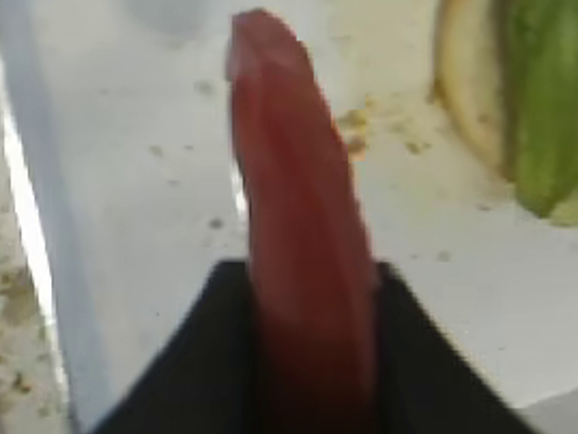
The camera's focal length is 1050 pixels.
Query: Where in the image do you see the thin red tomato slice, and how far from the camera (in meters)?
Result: x=299, y=187, 0.100 m
